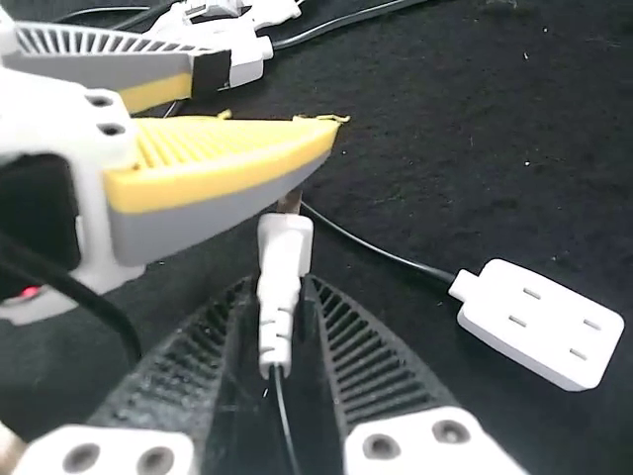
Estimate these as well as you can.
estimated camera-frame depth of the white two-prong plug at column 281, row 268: 12.8 cm
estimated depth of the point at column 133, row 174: 7.9 cm
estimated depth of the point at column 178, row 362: 9.4 cm
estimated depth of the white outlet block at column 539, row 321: 15.7 cm
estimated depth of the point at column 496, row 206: 19.6 cm
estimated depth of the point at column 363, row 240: 19.6 cm
